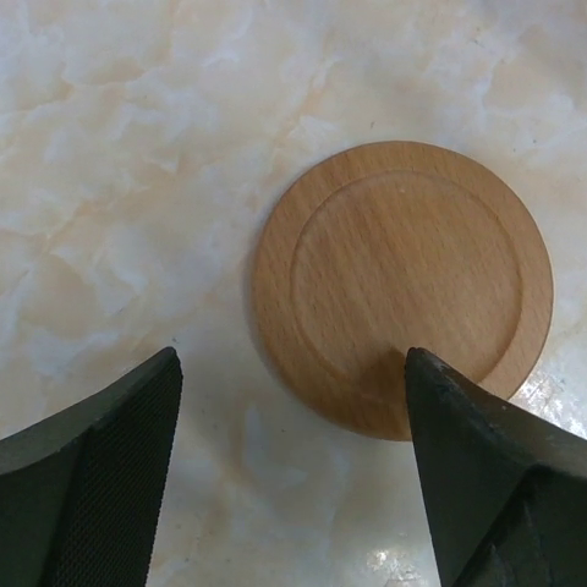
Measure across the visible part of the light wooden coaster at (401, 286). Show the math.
True size ≈ 9.1 cm
Opposite edges: (260, 345), (536, 226)
Size in pixels = √((536 - 260)² + (345 - 226)²) = 301 px
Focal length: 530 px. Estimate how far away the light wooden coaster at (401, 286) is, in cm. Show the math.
Depth = focal length × true size / size in pixels = 530 × 9.1 / 301 = 16.0 cm
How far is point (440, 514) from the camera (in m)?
0.11
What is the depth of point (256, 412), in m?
0.16
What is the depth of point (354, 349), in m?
0.16
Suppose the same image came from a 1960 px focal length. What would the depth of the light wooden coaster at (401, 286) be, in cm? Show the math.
Depth = focal length × true size / size in pixels = 1960 × 9.1 / 301 = 59.3 cm
